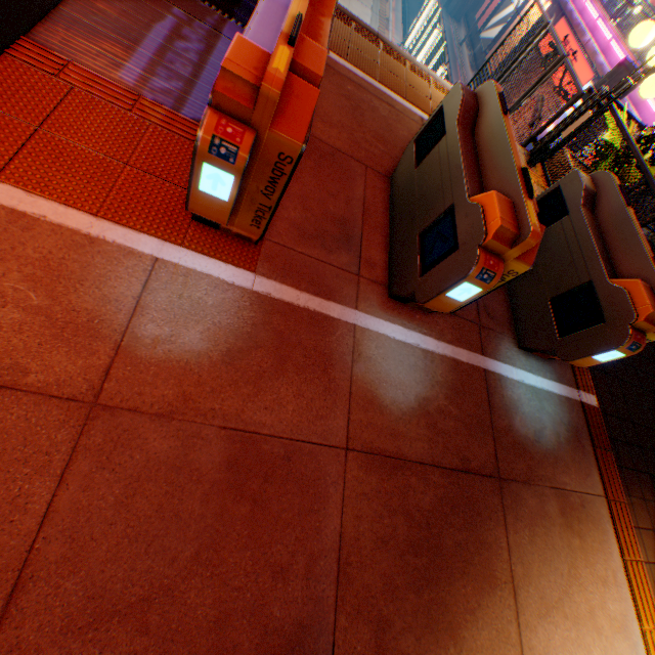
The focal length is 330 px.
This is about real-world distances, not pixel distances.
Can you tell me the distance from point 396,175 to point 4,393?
12.1 feet

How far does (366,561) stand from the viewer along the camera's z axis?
2031mm

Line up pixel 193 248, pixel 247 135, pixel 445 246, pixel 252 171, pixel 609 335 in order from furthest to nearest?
pixel 609 335
pixel 445 246
pixel 193 248
pixel 252 171
pixel 247 135

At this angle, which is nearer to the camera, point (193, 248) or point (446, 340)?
point (193, 248)

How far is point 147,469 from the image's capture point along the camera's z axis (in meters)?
1.71

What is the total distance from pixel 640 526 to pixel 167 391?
186 inches

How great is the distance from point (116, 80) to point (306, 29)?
1637 millimetres

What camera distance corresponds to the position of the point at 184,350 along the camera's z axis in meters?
2.03

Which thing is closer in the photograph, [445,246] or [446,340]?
[445,246]

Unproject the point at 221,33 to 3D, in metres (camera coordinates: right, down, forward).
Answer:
(-1.08, -3.01, 3.35)

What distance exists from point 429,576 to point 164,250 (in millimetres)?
2813

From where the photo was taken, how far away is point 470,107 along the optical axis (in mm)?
2906

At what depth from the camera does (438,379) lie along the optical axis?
2.90 m

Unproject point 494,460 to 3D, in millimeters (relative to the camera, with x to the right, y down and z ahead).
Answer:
(1449, 1148, 2836)

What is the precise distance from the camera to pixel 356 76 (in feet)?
14.3

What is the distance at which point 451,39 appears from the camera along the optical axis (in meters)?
27.1

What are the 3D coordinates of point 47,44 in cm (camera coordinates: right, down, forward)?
(-207, -209, 242)

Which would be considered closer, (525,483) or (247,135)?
(247,135)

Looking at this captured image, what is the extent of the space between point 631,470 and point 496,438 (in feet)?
7.13

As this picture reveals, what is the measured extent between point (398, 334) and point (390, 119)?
3161 millimetres

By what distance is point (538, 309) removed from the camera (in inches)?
139

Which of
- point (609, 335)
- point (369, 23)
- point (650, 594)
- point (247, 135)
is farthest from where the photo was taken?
point (369, 23)

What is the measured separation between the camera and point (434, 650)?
2.01 m
